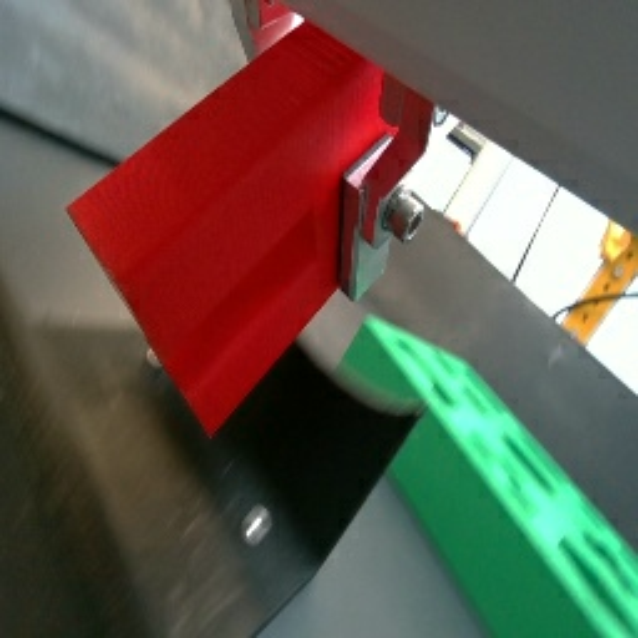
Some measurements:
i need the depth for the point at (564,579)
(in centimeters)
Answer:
roughly 20.0 centimeters
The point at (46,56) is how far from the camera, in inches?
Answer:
roughly 10.9 inches
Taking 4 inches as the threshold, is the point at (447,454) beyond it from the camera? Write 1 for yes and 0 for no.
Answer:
1
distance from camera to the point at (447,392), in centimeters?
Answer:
roughly 30.9 centimeters
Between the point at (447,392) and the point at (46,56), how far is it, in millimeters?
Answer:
roughly 354 millimeters
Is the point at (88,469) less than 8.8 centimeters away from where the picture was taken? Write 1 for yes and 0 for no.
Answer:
0
